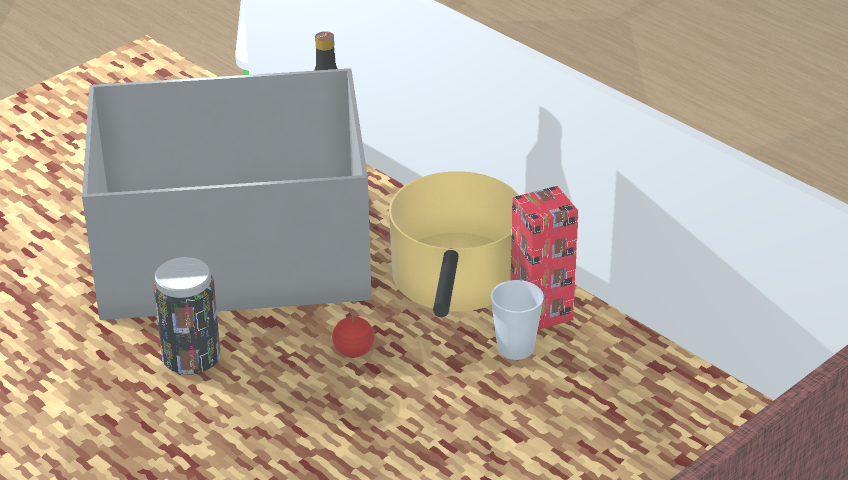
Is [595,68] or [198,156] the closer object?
[198,156]

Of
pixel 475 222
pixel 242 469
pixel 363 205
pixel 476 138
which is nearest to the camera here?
pixel 242 469

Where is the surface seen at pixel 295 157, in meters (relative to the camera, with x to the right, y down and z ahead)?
(-0.203, -0.131, 2.971)

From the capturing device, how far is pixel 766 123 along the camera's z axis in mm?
4712

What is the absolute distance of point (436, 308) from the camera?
2545 mm

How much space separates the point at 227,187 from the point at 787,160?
89.14 inches

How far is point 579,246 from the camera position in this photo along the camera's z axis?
10.322ft

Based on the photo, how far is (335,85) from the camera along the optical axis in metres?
2.901

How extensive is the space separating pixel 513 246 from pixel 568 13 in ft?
8.426

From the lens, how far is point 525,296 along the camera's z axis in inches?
105.15

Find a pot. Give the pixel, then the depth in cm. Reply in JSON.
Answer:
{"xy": [451, 224], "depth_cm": 290.2}

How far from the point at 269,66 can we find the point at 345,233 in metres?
0.972

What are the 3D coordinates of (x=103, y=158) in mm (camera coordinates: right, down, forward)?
(-501, -127, 2934)

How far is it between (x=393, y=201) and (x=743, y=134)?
2.070 m

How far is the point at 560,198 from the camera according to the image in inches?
104.20

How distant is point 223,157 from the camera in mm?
2957

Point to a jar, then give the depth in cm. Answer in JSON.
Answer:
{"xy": [187, 315], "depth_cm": 258.0}

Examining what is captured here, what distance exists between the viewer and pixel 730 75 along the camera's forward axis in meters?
4.899

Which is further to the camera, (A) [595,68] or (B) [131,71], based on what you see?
(A) [595,68]
